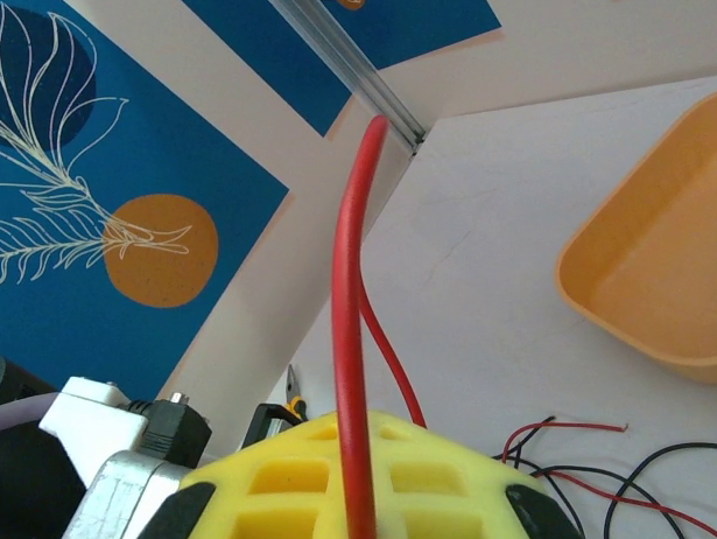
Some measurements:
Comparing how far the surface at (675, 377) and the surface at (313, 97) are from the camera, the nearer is the surface at (675, 377).
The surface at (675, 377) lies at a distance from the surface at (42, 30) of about 29.2 inches.
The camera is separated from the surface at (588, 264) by 16.5 inches.
